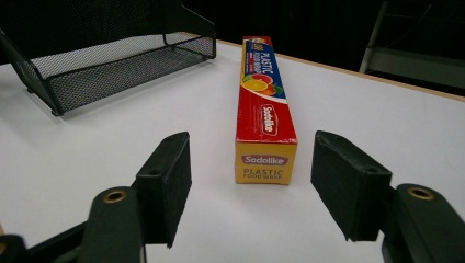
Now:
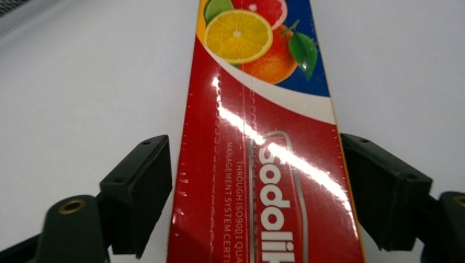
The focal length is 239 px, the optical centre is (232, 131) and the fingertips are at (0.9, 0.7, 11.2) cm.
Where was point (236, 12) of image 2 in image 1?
[254, 80]
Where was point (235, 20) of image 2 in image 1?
[254, 81]
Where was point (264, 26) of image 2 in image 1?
[264, 83]
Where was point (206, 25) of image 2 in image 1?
[244, 82]
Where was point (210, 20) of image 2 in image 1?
[245, 81]
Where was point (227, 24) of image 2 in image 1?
[251, 82]
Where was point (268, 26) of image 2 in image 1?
[266, 84]
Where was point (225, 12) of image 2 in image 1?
[250, 80]
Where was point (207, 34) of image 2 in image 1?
[244, 84]
